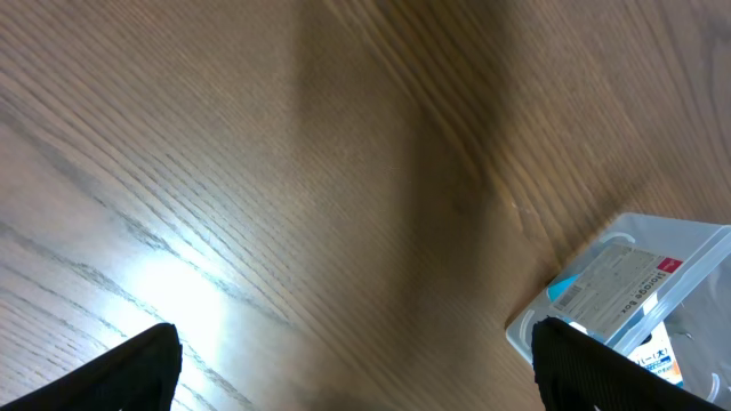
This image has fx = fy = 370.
Input: Compare the depth of the surface at (506, 243) and the surface at (73, 327); which is closer to the camera? Return JSON.
Output: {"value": "surface at (73, 327)"}
Input: Guess how far the counter at pixel (229, 170) is from the lens. Answer in m. Return JSON.
Output: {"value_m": 0.250}
Input: What is the distance between the camera and the surface at (233, 387), in m? Return JSON.
Output: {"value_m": 0.278}
Input: Looking at this photo, what's the depth of the surface at (62, 161), in m? Return JSON.
Output: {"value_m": 0.225}
Input: Could you estimate how far the surface at (186, 198) is from the camera, in m? Return JSON.
Output: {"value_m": 0.247}
Input: Quick one: depth of the surface at (55, 142), in m? Return JSON.
Output: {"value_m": 0.223}
